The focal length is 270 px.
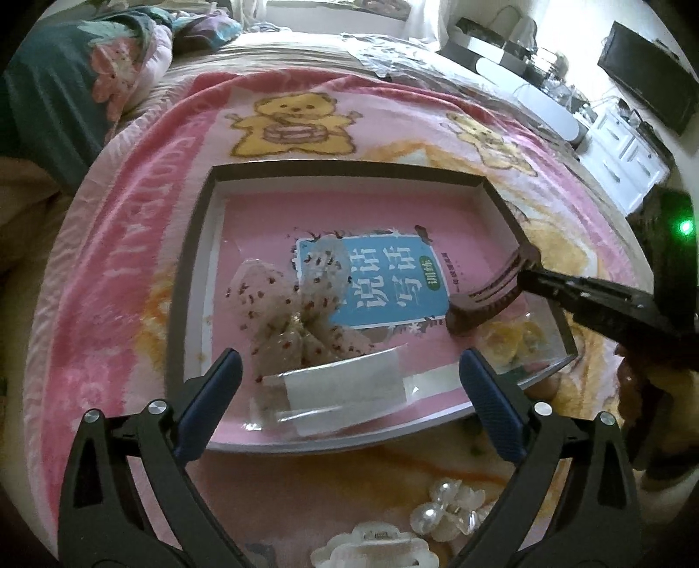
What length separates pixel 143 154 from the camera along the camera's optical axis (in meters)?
0.257

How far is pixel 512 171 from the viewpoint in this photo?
1.284ft

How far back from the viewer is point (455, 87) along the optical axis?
60.0 cm

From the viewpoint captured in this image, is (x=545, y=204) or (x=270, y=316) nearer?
(x=270, y=316)

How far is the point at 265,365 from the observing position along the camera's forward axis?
147mm

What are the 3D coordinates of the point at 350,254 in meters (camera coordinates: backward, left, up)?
(-0.224, -0.001, 0.020)

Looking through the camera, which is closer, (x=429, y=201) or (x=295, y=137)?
(x=429, y=201)

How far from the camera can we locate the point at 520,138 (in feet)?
1.710

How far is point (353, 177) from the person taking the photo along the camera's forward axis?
25.6cm

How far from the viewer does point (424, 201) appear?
0.279 metres

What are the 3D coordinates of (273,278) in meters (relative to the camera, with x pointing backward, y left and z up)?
(-0.156, 0.045, 0.000)

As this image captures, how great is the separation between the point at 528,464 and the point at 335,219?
0.762 feet

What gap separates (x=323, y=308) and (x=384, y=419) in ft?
0.271

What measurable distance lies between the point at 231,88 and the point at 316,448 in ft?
1.717

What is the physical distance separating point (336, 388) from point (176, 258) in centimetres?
17.3

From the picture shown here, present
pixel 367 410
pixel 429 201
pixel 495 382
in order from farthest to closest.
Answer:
1. pixel 429 201
2. pixel 367 410
3. pixel 495 382

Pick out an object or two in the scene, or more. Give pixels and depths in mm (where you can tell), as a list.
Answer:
- shallow box (192, 244): 174 mm
- black screen (647, 70)
- pink booklet (350, 227): 243 mm
- green oval tag (428, 273): 226 mm
- pink blanket (109, 271)

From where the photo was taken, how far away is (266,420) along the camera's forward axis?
14.7cm
